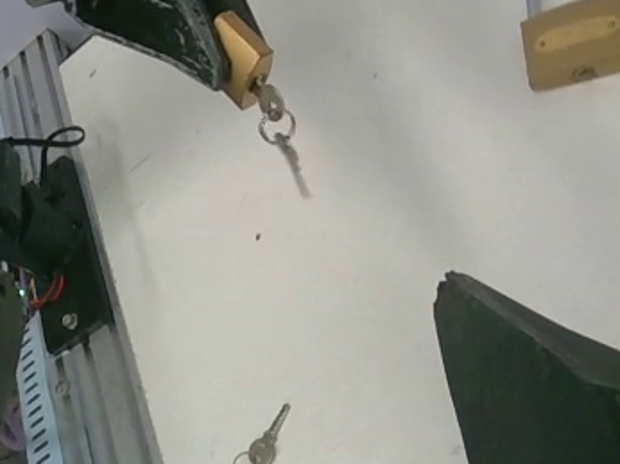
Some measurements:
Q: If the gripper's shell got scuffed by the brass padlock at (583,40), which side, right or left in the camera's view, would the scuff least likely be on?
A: left
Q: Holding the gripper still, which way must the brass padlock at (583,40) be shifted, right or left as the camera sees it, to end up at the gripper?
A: left
